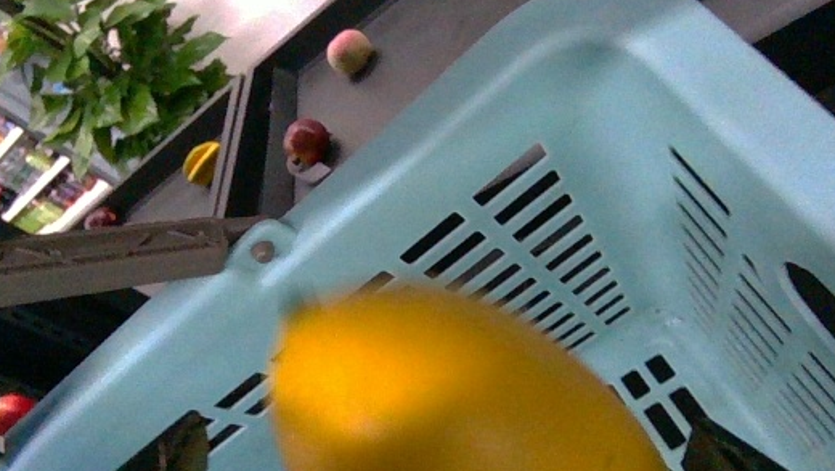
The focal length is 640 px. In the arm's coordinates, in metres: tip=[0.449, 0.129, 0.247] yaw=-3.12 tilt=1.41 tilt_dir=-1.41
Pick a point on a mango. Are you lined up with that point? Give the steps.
Mango: pixel (474, 465)
Going straight down, the gripper lands at: (444, 439)
Offset right in the picture ~ 0.005 m
Offset up in the picture ~ -0.007 m
Picture right, in the arm's axes = (cos(yaw), sin(yaw)) = (cos(-3.12), sin(-3.12)) = (-1.000, -0.022)
Picture up, in the arm's axes = (-sin(yaw), cos(yaw)) = (0.022, -1.000)
Move = offset right * picture right + offset up * picture up = 0.005 * (-1.000, -0.022) + (-0.007) * (0.022, -1.000) = (-0.005, 0.007) m
Goal = tip + move = (0.449, 0.129) + (-0.005, 0.007) = (0.444, 0.136) m
Distance to move = sqrt((-0.005)**2 + 0.007**2) = 0.009 m
Lined up (within 0.02 m)? 0.009 < 0.02, so yes
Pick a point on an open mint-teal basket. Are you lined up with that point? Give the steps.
Open mint-teal basket: pixel (635, 113)
Going straight down, the gripper lands at: (444, 439)
Offset right in the picture ~ 0.046 m
Offset up in the picture ~ 0.100 m
Picture right, in the arm's axes = (cos(yaw), sin(yaw)) = (cos(-3.12), sin(-3.12)) = (-1.000, -0.022)
Picture up, in the arm's axes = (-sin(yaw), cos(yaw)) = (0.022, -1.000)
Move = offset right * picture right + offset up * picture up = 0.046 * (-1.000, -0.022) + 0.100 * (0.022, -1.000) = (-0.044, -0.101) m
Goal = tip + move = (0.449, 0.129) + (-0.044, -0.101) = (0.405, 0.028) m
Distance to move = sqrt((-0.044)**2 + (-0.101)**2) = 0.110 m
Lined up (within 0.02 m)? 0.110 >= 0.02, so no
